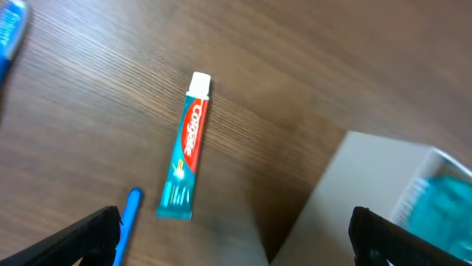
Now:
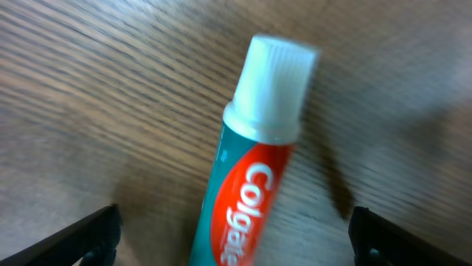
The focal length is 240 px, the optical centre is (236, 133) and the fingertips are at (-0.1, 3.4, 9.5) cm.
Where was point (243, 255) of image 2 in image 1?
[193, 147]
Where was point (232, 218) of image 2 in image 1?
[189, 128]
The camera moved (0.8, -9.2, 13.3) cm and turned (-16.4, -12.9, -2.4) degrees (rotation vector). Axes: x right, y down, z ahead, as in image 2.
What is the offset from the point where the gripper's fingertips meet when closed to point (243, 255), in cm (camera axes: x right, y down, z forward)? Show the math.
Match in image 1: (193, 147)
Lens distortion: small
Corrected for the turn = (193, 147) rotated by (16.4, 12.9, 2.4) degrees = (248, 77)
Shift in y = 77 − 255 = -178 px
Pixels from centre = 77 − 133 = -56 px
Depth = (focal length × move down − pixels from centre × move ahead) ÷ shift = (240 × (-9.2) − (-56) × 13.3) ÷ (-178) = (-2208 − (-744.8)) ÷ (-178) = -1463.2 ÷ (-178) = 8.2 cm
Right of the camera = (x − centre x) × depth ÷ focal length = (243 − 236) × 8.2 ÷ 240 = 0.2 cm
Down from the camera = (y − centre y) × depth ÷ focal length = (255 − 133) × 8.2 ÷ 240 = 4.2 cm
Offset = (right, down, depth) − fingertips = (0.2, 4.2, 8.2) − (-0.1, 3.4, 9.5) = (0.3, 0.8, -1.3) cm
Between the fingers? yes
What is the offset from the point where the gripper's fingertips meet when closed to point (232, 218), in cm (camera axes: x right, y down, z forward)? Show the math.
Match in image 1: (189, 128)
Lens distortion: small
Corrected for the turn = (189, 128) rotated by (16.4, 12.9, 2.4) degrees = (245, 56)
Shift in y = 56 − 218 = -162 px
Pixels from centre = 56 − 133 = -77 px
Depth = (focal length × move down − pixels from centre × move ahead) ÷ shift = (240 × (-9.2) − (-77) × 13.3) ÷ (-162) = (-2208 − (-1024.1)) ÷ (-162) = -1183.9 ÷ (-162) = 7.3 cm
Right of the camera = (x − centre x) × depth ÷ focal length = (232 − 236) × 7.3 ÷ 240 = -0.1 cm
Down from the camera = (y − centre y) × depth ÷ focal length = (218 − 133) × 7.3 ÷ 240 = 2.6 cm
Offset = (right, down, depth) − fingertips = (-0.1, 2.6, 7.3) − (-0.1, 3.4, 9.5) = (0.0, -0.8, -2.2) cm
Between the fingers? maybe
